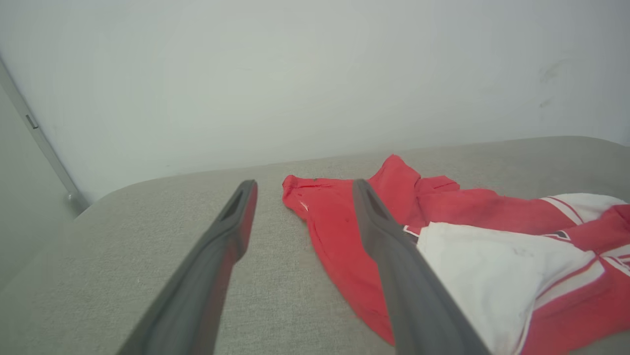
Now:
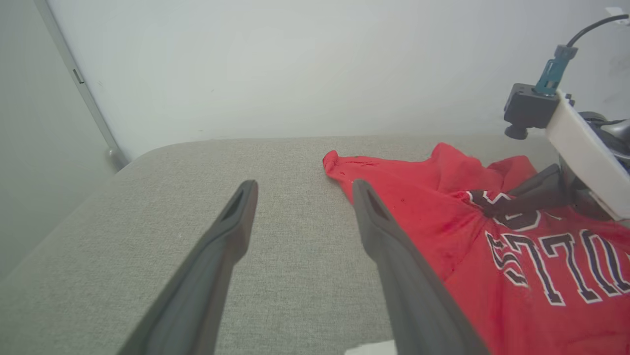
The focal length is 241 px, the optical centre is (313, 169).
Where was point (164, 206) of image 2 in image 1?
[122, 251]
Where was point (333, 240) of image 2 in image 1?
[292, 267]
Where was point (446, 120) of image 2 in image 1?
[403, 134]
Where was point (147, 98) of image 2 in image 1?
[106, 138]
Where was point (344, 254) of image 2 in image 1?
[303, 280]
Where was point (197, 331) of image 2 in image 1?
on the gripper
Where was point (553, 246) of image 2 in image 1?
moved
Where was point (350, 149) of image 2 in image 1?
[311, 172]
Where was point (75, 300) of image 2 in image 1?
out of view
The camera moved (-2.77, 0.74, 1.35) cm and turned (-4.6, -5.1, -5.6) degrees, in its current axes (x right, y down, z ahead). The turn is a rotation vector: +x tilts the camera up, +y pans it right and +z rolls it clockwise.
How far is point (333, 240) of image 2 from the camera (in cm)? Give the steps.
Match in image 1: (292, 267)
Lens distortion: small
With the camera's turn undone = (292, 267) rotated by (4.6, 5.1, 5.6) degrees = (306, 243)
Shift in x = 306 − 333 = -27 px
Pixels from centre = 306 − 313 = -7 px
Depth = (focal length × move right − pixels from centre × move ahead) / shift = (241 × (-2.77) − (-7) × 1.35) / (-27) = (-667.57 − (-9.45)) / (-27) = -658.12 / (-27) = 24.4 cm
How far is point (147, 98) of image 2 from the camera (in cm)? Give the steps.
Match in image 1: (106, 138)
Lens distortion: too large to triangulate
Estimated depth ≈ 62.1 cm
